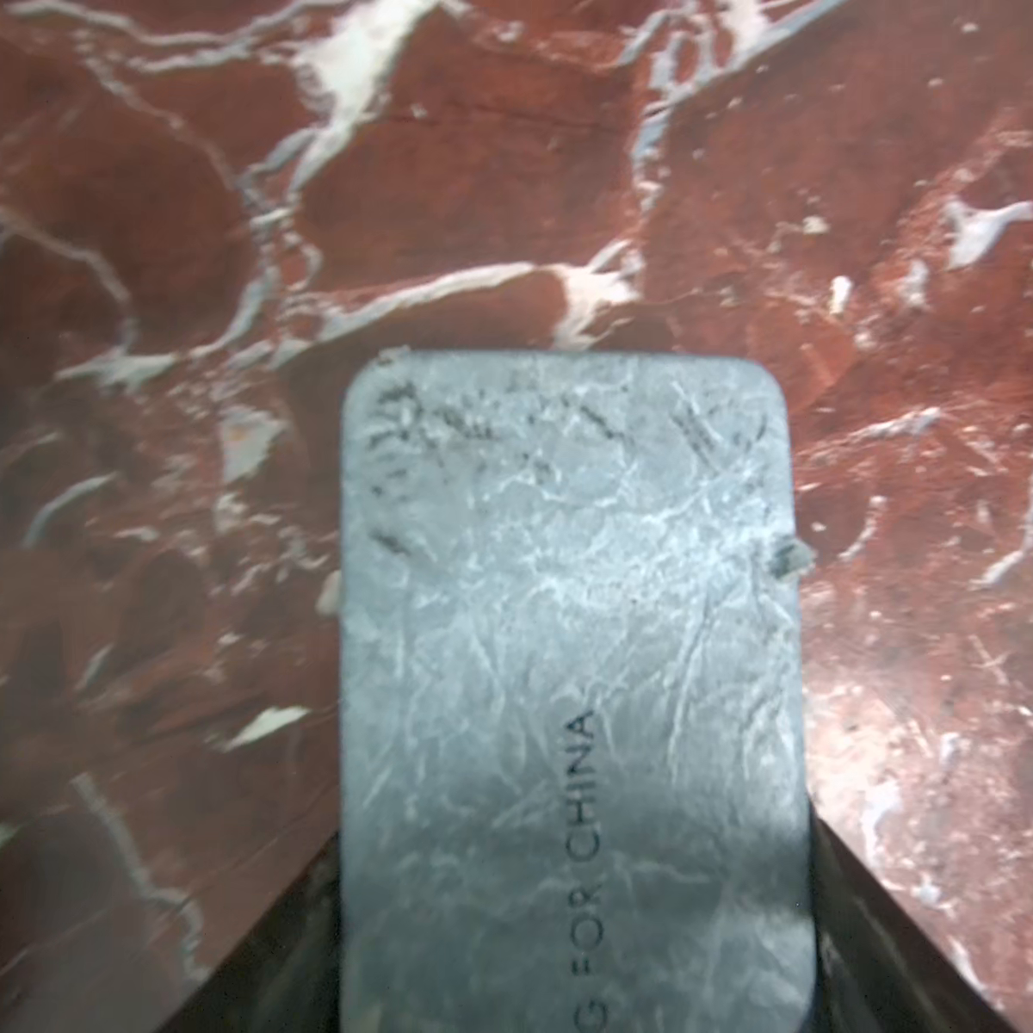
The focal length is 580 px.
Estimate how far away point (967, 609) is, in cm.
12.7
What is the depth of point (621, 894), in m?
0.07
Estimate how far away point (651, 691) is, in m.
0.08
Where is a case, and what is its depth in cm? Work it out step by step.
Pixel: (571, 626)
Edges: (341, 693), (801, 691)
Size in the image = sqrt((801 - 341)^2 + (693 - 691)^2) = 460 px
Actual size: about 6.0 cm
Depth = focal length * actual size / size in the image = 580 * 6.0 / 460 = 7.6 cm
